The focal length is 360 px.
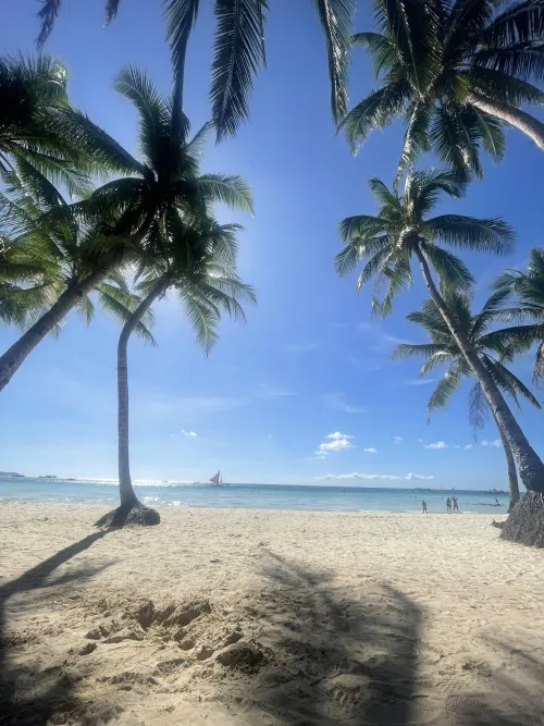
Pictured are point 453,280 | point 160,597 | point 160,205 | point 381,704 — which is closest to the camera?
point 381,704

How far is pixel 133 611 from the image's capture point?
3.85m

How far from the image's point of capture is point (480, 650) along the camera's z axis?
310cm

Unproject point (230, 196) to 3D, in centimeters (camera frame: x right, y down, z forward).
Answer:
(-135, -538, 1170)

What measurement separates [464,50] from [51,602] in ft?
39.8

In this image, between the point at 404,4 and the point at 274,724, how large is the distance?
29.7ft

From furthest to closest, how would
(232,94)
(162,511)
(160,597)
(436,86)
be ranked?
(162,511) → (436,86) → (232,94) → (160,597)

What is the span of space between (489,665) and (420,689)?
0.75 meters

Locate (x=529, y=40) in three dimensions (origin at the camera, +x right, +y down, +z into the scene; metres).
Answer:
(5.13, -6.42, 7.21)

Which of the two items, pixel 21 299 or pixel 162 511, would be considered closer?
pixel 21 299

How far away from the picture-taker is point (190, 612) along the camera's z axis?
3.78 meters

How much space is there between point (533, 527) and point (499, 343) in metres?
8.49

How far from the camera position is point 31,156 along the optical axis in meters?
8.90

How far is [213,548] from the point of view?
24.8ft

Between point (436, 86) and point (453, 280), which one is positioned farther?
point (453, 280)

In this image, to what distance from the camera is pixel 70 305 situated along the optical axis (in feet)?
26.6

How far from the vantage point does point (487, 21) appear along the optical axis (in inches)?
299

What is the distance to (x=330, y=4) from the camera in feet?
20.6

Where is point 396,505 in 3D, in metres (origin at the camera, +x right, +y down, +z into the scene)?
(14.19, 16.23, 41.19)

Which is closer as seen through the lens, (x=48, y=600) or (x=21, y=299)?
(x=48, y=600)

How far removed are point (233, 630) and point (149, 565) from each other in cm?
313

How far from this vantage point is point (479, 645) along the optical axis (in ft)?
10.4

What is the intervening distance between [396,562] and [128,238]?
8841 mm
